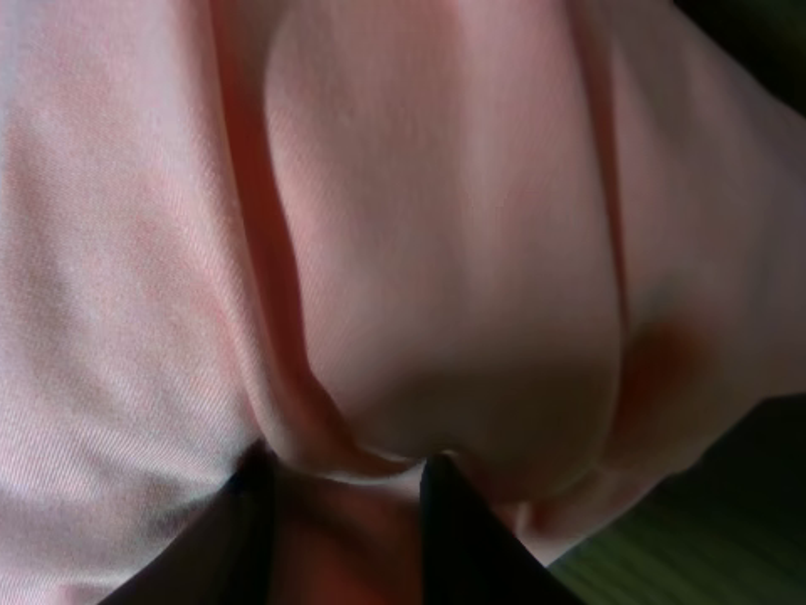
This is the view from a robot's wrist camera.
The pink fabric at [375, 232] is at a depth of 8.5 cm.
In the wrist camera view, aligning the jaws with the pink fabric takes a move of 0.5 cm right and 4.5 cm up.
